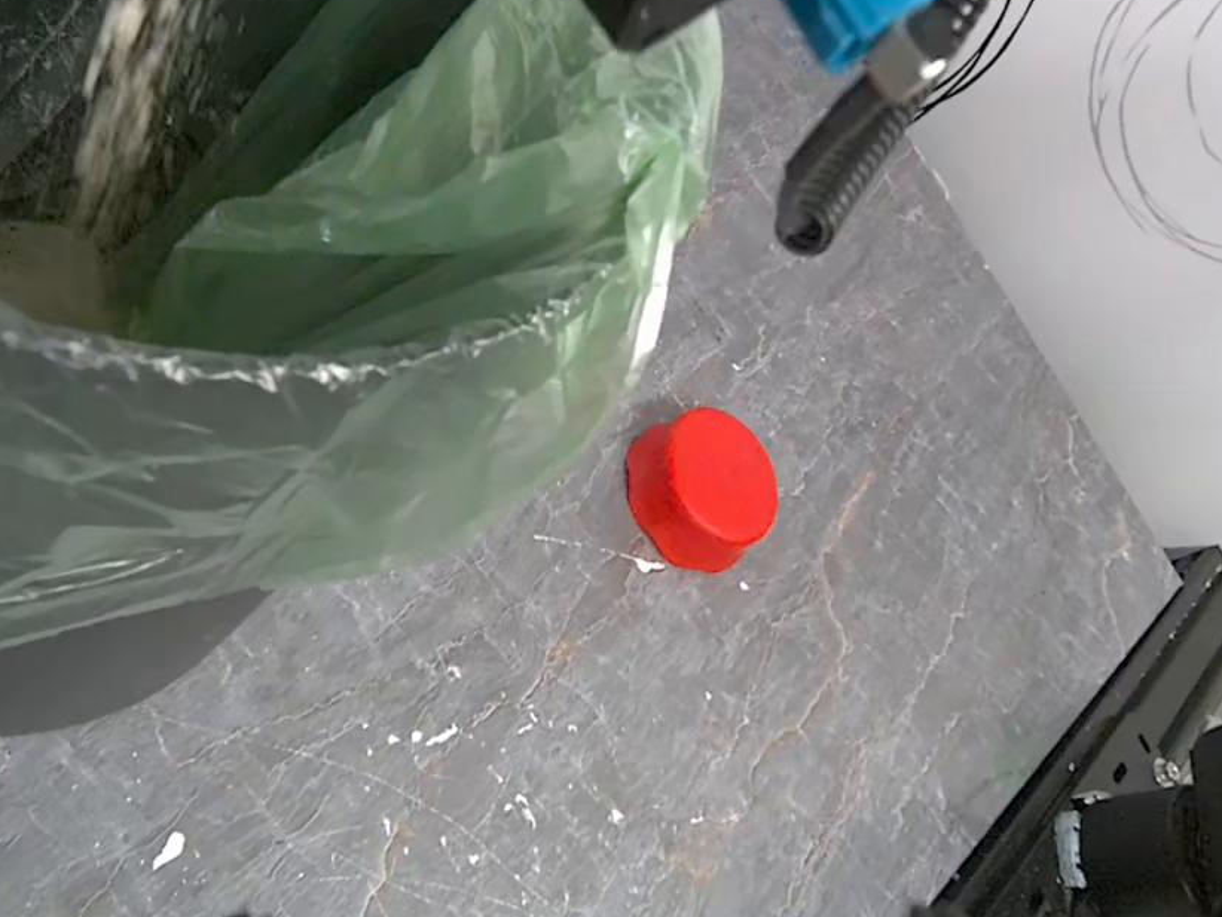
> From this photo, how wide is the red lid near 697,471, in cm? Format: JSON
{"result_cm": 7.2}
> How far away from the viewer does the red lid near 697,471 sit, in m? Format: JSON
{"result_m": 0.456}
